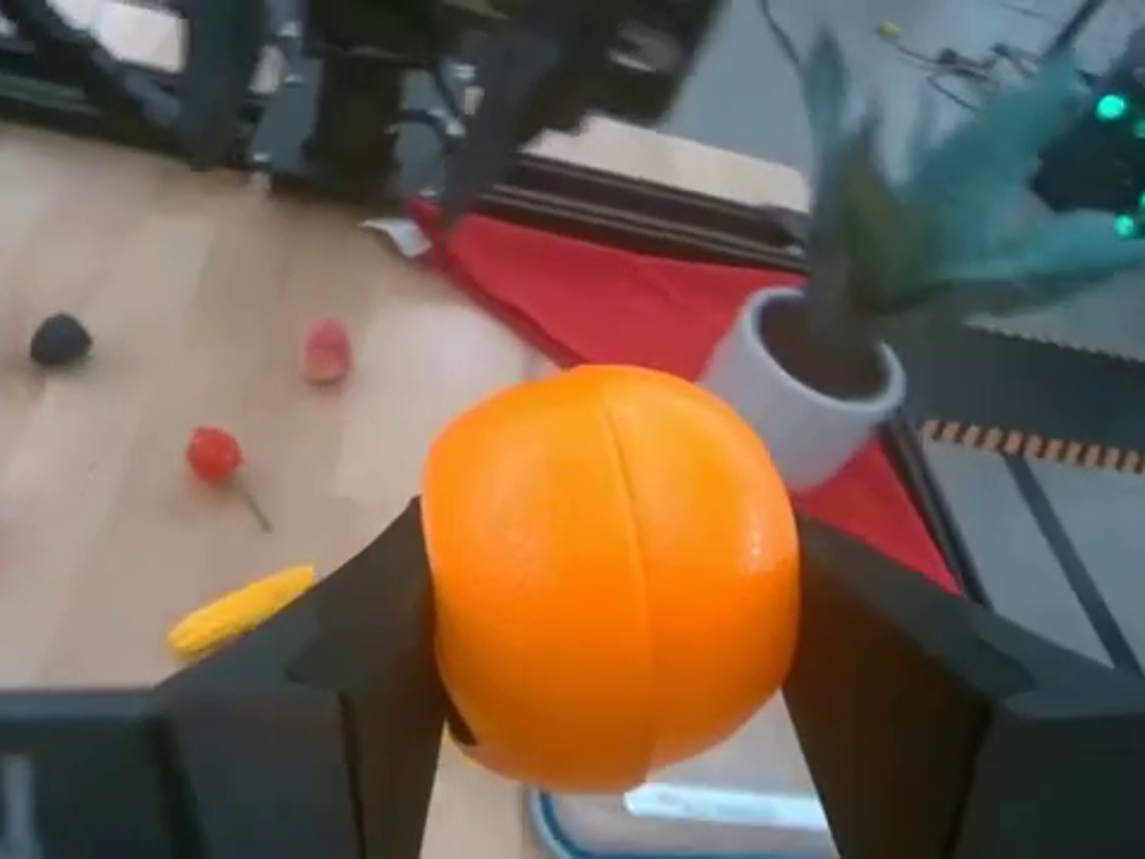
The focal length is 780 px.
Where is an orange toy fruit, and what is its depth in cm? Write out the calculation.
Pixel: (607, 504)
Edges: (593, 366), (636, 783)
Apparent span = √((636 − 593)² + (783 − 366)²) = 419 px
Real span ≈ 5.1 cm
Depth = focal length × real span / apparent span = 780 × 5.1 / 419 = 9.5 cm
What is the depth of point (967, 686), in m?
0.06
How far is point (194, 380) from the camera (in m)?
0.40
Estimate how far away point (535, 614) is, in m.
0.08
